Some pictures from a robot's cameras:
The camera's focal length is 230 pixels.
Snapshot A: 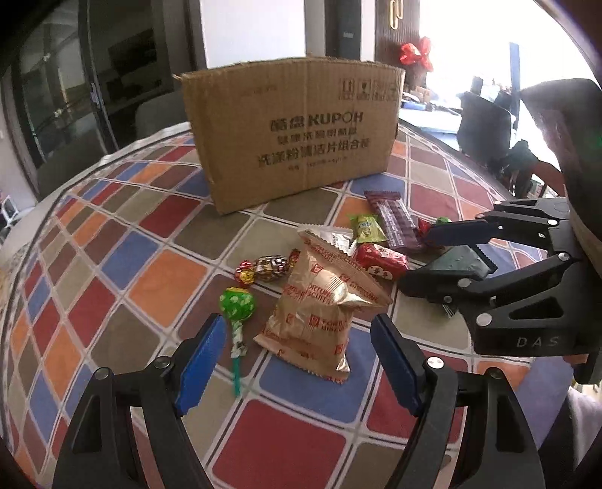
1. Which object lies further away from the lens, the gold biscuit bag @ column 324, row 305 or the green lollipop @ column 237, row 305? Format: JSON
{"answer": "green lollipop"}
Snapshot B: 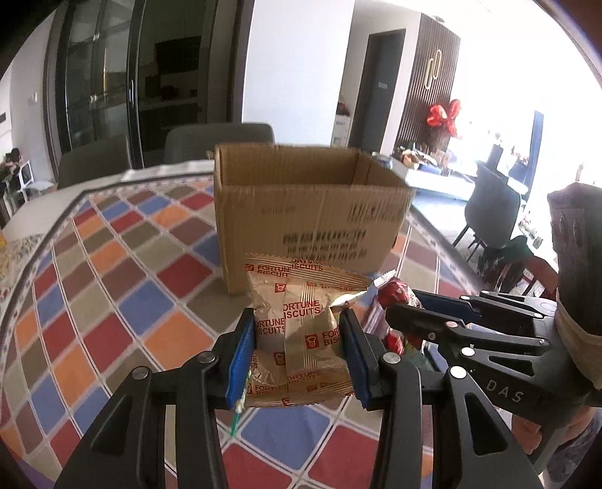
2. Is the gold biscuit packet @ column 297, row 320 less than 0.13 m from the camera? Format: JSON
{"answer": true}
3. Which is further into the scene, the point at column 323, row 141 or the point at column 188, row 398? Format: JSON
{"answer": "point at column 323, row 141"}
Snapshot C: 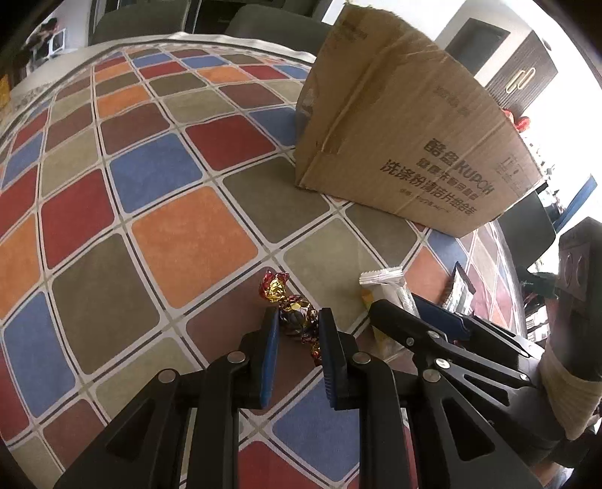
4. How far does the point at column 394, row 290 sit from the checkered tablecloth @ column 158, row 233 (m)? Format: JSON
{"answer_m": 0.159}
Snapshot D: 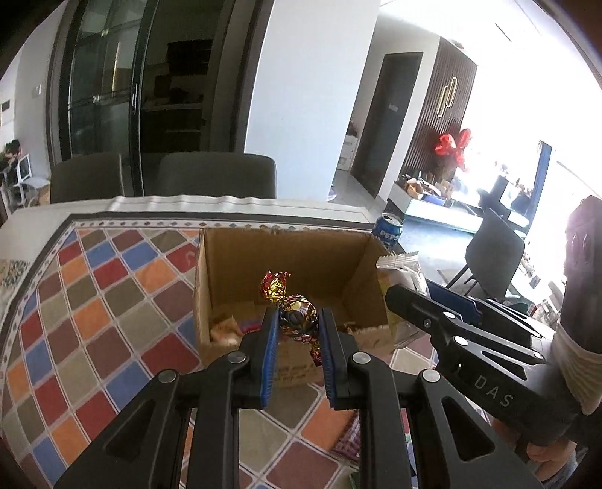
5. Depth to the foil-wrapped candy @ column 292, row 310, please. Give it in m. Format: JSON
{"answer_m": 0.120}
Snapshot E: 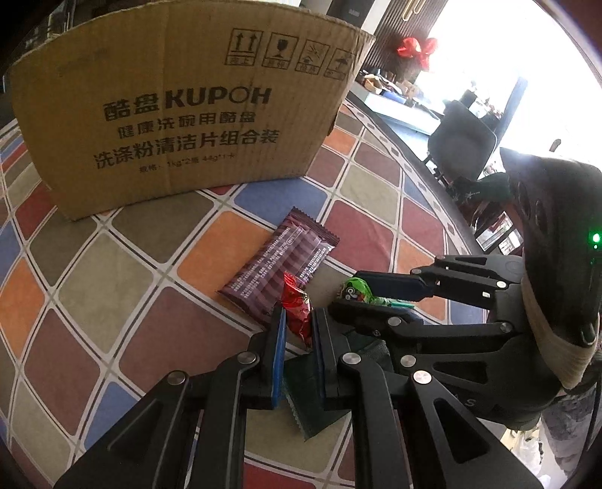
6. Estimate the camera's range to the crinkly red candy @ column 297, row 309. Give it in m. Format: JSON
{"answer_m": 0.123}
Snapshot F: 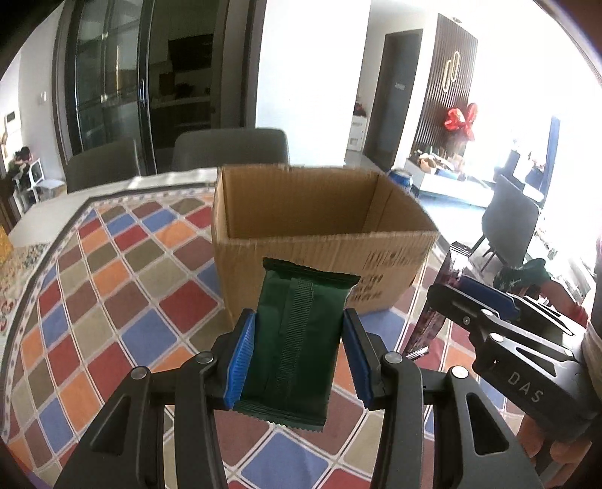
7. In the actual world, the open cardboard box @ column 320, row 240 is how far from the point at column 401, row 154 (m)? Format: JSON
{"answer_m": 2.789}
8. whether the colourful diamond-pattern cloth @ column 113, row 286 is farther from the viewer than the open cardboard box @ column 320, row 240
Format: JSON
{"answer": true}
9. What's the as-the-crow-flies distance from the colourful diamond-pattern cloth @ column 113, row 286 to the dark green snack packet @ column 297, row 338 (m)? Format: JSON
{"answer_m": 0.350}
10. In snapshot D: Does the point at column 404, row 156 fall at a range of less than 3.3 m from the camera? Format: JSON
{"answer": true}
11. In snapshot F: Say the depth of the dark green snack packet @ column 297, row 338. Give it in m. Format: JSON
{"answer_m": 0.110}
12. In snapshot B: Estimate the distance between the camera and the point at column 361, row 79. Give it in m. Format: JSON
{"answer_m": 2.623}
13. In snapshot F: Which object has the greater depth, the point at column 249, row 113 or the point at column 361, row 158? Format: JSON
{"answer": "point at column 361, row 158"}
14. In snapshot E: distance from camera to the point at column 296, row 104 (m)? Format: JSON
{"answer_m": 0.132}
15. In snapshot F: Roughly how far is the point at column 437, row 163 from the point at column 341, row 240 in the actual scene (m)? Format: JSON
{"answer_m": 2.465}
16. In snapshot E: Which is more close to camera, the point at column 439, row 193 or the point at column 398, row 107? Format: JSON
{"answer": "point at column 439, row 193"}
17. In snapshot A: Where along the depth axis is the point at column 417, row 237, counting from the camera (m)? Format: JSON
{"answer_m": 0.201}
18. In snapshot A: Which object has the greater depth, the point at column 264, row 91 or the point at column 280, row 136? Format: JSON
{"answer": "point at column 280, row 136"}
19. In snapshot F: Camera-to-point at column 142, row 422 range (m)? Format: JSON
{"answer_m": 0.042}
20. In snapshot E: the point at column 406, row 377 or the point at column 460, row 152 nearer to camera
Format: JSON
{"answer": "point at column 406, row 377"}
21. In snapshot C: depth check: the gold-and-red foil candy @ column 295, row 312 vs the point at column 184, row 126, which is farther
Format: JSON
{"answer": "point at column 184, row 126"}
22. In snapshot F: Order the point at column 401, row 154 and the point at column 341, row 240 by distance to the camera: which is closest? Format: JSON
{"answer": "point at column 341, row 240"}
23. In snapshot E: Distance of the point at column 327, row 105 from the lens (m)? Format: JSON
{"answer_m": 0.141}
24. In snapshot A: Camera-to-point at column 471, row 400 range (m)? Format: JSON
{"answer_m": 0.053}
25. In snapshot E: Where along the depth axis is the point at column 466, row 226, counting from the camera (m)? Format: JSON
{"answer_m": 0.284}
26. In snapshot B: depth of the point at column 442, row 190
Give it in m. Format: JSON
{"answer_m": 2.363}
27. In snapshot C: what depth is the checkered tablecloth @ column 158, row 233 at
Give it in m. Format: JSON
{"answer_m": 0.129}
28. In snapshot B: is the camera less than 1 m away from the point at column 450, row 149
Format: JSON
{"answer": false}
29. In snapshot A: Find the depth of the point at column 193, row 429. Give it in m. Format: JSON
{"answer_m": 0.110}
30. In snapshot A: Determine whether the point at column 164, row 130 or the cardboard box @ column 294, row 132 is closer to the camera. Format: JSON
{"answer": "cardboard box @ column 294, row 132"}
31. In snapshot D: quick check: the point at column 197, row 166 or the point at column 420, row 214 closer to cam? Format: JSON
{"answer": "point at column 197, row 166"}
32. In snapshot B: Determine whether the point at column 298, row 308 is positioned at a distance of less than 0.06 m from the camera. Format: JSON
{"answer": false}
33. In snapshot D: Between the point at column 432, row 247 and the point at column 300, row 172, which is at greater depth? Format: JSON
{"answer": "point at column 432, row 247"}
